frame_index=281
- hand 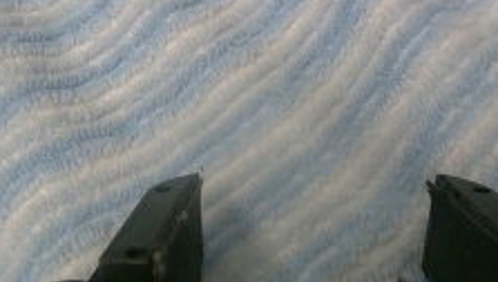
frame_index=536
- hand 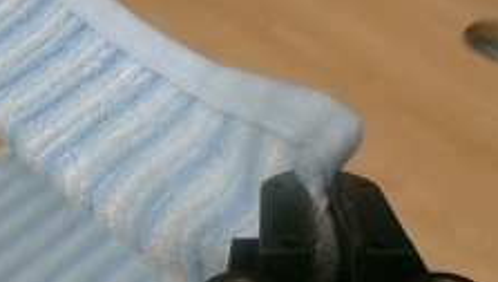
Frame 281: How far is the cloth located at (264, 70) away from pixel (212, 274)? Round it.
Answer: 6 cm
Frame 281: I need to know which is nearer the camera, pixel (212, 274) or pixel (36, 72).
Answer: Pixel (212, 274)
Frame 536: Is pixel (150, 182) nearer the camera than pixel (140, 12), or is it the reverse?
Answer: Pixel (150, 182)
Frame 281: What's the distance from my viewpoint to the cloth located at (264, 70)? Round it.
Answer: 13 cm
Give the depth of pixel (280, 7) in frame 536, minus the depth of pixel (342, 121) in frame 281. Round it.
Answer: 30 cm
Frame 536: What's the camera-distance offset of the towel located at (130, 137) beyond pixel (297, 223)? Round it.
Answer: 5 cm
